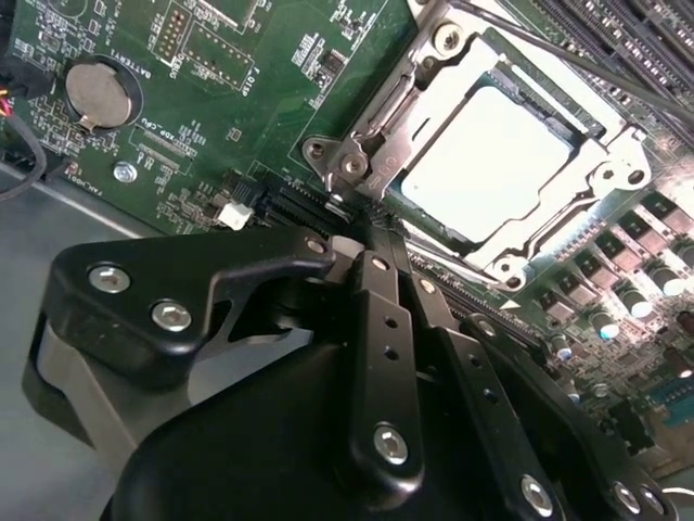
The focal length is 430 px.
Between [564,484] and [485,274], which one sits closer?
[564,484]

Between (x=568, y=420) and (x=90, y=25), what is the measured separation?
0.166m

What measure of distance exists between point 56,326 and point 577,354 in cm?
19.7

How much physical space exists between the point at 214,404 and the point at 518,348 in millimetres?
84

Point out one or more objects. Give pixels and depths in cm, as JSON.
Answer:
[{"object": "cpu cover", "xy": [419, 97], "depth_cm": 12.8}, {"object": "thin locking lever", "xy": [565, 60], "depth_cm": 12.6}]

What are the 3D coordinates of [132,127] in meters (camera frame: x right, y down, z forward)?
(-0.072, -0.044, 0.144)

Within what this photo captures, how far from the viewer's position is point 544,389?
100mm

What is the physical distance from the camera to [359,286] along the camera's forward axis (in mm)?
105

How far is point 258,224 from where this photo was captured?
0.494ft

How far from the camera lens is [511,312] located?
182 mm

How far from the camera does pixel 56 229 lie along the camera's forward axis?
0.145 meters

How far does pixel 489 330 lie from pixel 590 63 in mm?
85

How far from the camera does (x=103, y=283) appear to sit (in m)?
0.071

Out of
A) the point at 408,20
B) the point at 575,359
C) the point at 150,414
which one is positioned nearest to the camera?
the point at 150,414

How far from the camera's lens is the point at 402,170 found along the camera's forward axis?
0.143m

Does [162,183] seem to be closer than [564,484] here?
No

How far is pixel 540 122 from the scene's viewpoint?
0.424 ft

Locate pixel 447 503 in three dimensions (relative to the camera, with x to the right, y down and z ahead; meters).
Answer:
(0.016, 0.037, 0.065)
